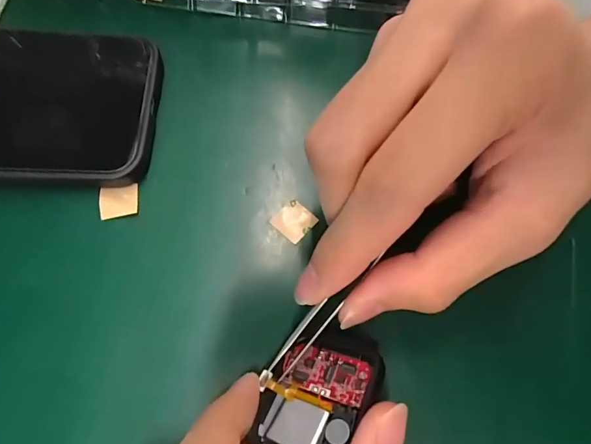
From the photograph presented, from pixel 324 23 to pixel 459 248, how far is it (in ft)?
0.480

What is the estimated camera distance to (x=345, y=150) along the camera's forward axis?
0.109 meters

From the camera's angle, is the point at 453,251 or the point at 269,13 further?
the point at 269,13

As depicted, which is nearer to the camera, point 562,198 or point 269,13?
point 562,198

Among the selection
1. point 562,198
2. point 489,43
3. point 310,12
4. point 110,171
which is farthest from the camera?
point 310,12

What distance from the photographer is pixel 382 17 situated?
0.199m

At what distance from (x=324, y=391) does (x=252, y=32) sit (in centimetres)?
18.5

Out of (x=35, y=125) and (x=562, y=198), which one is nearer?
(x=562, y=198)

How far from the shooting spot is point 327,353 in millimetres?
133

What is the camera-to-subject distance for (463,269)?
117 mm

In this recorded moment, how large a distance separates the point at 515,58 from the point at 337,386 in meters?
0.104

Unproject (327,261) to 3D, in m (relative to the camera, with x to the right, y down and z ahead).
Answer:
(0.010, 0.012, 0.121)

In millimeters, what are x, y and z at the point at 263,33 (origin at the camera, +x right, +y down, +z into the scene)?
(-17, -104, 212)

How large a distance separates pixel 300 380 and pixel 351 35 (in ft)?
0.574

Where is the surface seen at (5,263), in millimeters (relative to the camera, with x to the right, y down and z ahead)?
(-157, 22, 209)

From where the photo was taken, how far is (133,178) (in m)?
0.166

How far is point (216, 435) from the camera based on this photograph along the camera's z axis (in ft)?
0.335

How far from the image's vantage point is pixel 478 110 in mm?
96

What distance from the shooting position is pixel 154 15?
0.677 feet

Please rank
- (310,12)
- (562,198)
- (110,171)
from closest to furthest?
(562,198) → (110,171) → (310,12)

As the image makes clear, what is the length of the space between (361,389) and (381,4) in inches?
7.18

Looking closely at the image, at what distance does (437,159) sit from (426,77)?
0.076 feet

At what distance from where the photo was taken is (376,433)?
0.104m
